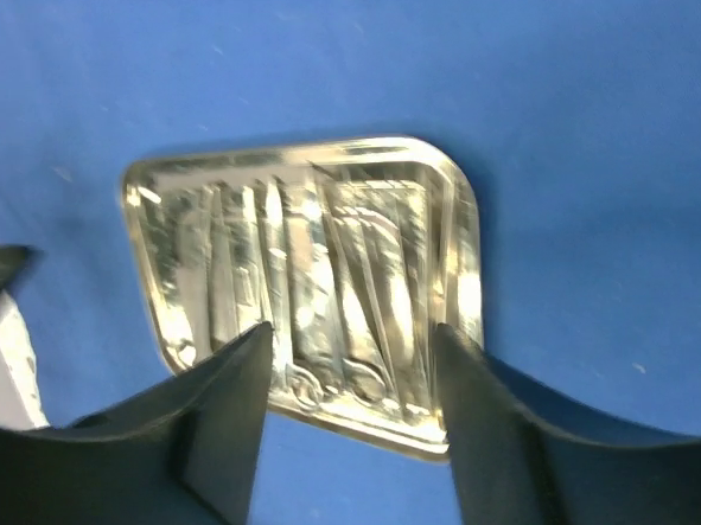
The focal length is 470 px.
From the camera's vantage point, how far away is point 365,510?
0.984ft

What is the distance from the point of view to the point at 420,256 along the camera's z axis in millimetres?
214

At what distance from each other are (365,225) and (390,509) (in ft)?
0.592

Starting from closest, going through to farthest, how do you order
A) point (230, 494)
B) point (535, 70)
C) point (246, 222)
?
point (230, 494)
point (535, 70)
point (246, 222)

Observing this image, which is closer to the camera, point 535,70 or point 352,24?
point 535,70

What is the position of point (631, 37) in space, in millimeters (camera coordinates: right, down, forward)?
(92, -74, 152)

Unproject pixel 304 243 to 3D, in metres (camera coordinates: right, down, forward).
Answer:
(-0.025, -0.010, 0.252)

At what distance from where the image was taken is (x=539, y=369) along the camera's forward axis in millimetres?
203

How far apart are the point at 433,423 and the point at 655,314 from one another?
0.391 feet

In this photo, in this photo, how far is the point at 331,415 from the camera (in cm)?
28.2

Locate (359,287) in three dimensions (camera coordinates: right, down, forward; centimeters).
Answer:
(0.5, 1.3, 23.9)

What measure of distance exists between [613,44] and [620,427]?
0.141 meters

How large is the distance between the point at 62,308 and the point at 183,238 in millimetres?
229

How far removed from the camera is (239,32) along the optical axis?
236mm

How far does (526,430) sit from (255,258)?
0.227 m

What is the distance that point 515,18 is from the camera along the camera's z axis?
6.62 inches

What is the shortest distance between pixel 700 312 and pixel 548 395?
0.118 meters

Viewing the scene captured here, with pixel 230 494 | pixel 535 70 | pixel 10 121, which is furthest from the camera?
pixel 10 121

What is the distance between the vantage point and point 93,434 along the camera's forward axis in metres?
0.059

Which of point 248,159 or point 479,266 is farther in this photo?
point 248,159

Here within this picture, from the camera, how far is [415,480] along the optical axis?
0.262 m

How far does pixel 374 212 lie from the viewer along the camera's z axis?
0.221 meters

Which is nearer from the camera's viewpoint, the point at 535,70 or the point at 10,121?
the point at 535,70
